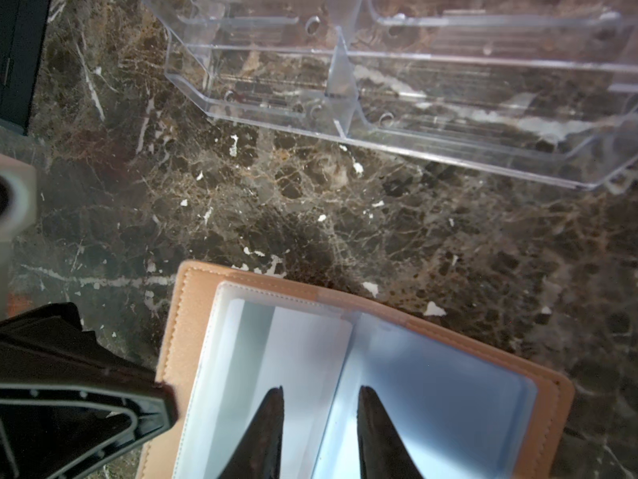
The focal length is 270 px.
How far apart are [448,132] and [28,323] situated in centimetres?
21.1

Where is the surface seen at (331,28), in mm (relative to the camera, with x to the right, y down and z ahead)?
(7, -102, 142)

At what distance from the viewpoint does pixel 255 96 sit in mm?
158

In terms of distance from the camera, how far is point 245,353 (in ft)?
0.352

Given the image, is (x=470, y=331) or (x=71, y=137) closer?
(x=470, y=331)

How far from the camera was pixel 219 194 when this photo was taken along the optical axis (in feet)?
0.549

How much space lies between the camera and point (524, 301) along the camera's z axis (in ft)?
0.337

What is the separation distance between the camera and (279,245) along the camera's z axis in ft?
0.485

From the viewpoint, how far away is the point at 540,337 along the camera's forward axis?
10.0 cm

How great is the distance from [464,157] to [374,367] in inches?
3.43

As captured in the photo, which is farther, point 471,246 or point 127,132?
point 127,132

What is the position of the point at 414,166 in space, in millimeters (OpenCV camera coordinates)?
(43, -30, 122)

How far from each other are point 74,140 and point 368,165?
0.874 feet

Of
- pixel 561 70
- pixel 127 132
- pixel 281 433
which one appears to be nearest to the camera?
pixel 281 433

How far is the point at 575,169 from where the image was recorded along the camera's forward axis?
99mm

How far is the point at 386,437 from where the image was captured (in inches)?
2.64

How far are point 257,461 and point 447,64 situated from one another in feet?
0.491
